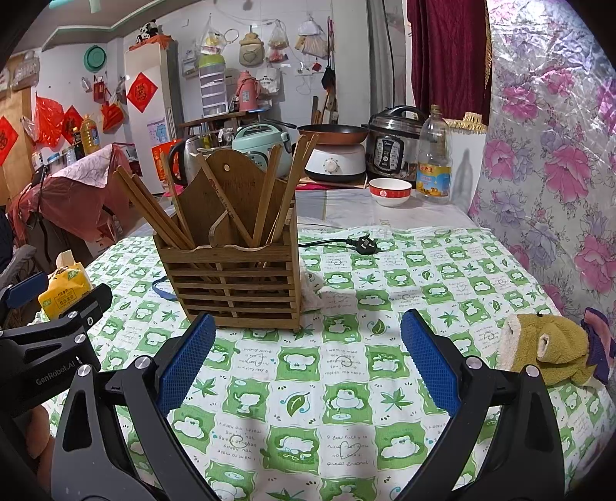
### Find the depth of the point at (134, 146). (in m) No need to be exact.
2.06

### For this image, determine the depth of the point at (222, 427). (in m) No need to be exact.
0.16

### What's the distance to the point at (188, 296) from the camera position? (in m) No need to be exact.
0.24

